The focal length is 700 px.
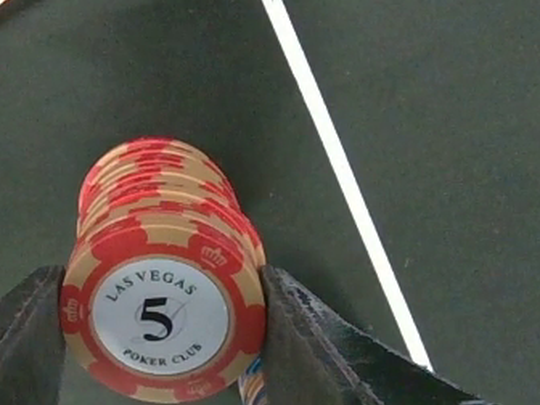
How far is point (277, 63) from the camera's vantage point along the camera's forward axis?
16.7cm

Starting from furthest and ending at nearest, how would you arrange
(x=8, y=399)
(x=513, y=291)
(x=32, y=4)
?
(x=513, y=291) → (x=32, y=4) → (x=8, y=399)

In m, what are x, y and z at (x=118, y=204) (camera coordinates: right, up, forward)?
(-0.031, 0.000, 0.140)

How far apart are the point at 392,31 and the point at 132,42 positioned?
0.061 meters

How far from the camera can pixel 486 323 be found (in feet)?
0.650

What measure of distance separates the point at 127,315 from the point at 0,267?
0.072 meters

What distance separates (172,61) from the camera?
6.52 inches

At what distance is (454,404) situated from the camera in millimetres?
82

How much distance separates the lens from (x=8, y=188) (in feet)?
0.578

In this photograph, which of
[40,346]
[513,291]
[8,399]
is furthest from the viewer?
[513,291]

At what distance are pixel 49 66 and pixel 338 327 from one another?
9.9 centimetres

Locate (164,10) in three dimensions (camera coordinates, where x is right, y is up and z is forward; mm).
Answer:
(-25, 45, 161)

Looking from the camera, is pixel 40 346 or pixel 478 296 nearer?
pixel 40 346

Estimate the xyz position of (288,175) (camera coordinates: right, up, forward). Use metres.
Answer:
(0.004, 0.007, 0.179)

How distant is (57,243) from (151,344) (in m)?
0.063

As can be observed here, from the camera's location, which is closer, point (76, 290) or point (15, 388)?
point (15, 388)

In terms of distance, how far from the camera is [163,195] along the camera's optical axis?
0.458 feet

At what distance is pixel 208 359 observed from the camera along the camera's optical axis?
135 millimetres

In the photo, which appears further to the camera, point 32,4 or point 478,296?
point 478,296

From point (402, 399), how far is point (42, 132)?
0.396 ft

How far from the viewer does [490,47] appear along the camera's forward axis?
0.169 m

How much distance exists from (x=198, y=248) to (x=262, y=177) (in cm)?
5.4

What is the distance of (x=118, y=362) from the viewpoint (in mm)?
134
